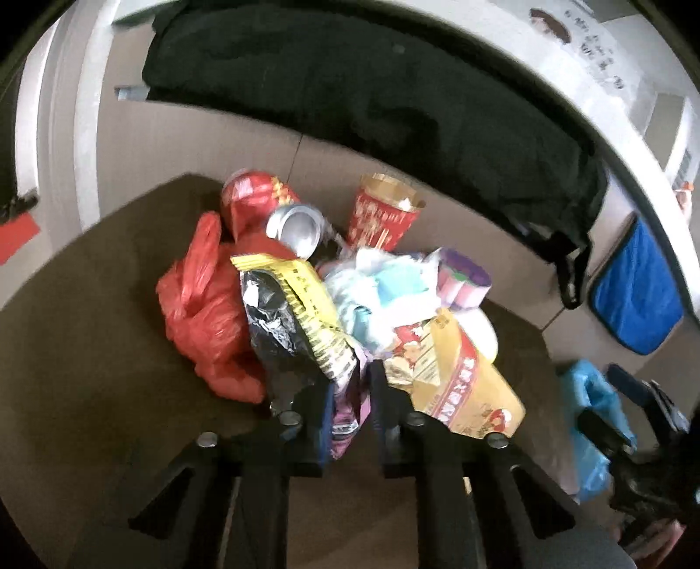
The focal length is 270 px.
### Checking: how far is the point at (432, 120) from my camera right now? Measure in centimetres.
22.1

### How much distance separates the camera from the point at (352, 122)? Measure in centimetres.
24.1

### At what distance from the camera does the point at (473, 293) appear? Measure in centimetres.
24.5

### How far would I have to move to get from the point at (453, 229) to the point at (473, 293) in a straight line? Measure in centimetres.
10.2

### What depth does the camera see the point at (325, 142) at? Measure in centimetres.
27.8

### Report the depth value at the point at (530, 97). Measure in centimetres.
18.5

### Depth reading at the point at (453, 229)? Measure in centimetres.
30.8

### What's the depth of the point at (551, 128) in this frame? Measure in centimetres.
19.5

